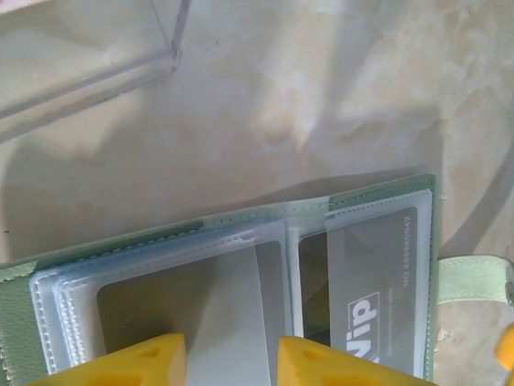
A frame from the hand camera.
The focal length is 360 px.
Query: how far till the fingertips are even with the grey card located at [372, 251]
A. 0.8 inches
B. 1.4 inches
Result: B.
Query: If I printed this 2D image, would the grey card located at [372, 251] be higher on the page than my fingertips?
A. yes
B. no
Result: A.
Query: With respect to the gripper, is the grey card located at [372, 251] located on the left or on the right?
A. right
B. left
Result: A.
